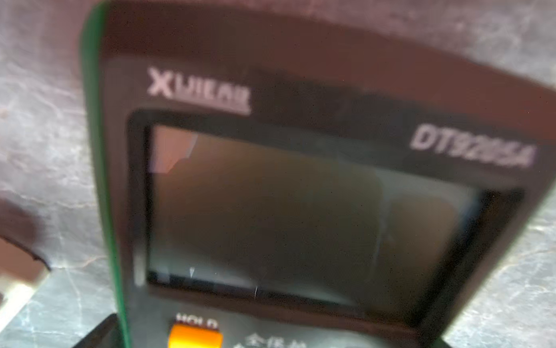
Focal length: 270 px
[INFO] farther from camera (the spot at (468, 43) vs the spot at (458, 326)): The spot at (458, 326).
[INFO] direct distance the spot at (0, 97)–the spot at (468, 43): 4.6 inches.
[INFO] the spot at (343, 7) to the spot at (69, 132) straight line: 2.9 inches.
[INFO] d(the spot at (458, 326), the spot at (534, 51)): 4.4 inches.
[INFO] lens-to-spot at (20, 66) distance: 2.3 inches.
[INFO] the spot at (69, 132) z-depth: 2.7 inches.
